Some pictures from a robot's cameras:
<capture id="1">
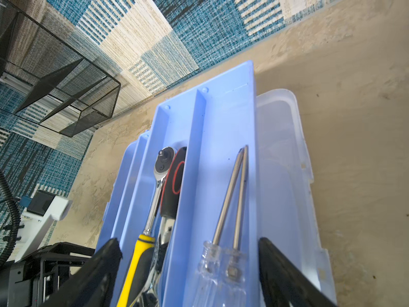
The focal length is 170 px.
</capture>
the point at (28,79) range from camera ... 58 cm
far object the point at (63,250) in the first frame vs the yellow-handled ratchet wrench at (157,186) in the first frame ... the point at (63,250) in the first frame
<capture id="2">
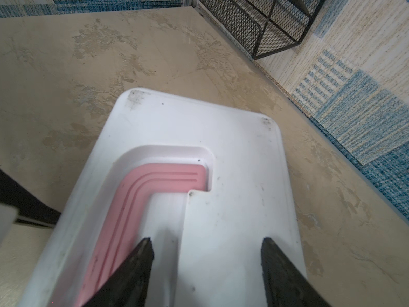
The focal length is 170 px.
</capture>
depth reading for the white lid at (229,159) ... 12 cm
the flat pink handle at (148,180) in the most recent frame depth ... 11 cm
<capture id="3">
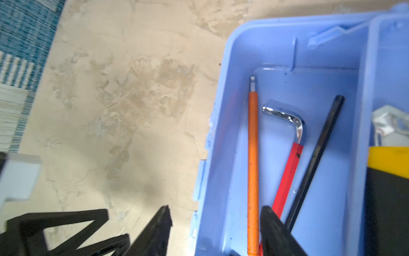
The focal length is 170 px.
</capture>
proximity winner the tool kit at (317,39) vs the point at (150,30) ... the tool kit at (317,39)
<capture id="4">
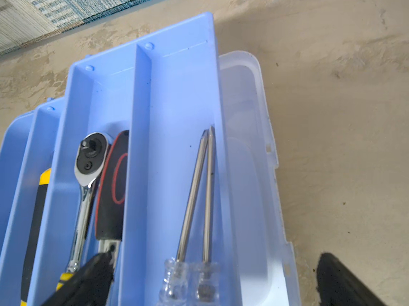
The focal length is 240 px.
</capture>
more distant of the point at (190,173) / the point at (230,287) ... the point at (190,173)
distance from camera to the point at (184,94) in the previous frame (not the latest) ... 26 cm
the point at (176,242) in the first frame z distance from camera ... 15 cm
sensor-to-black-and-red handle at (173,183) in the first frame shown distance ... 17 cm
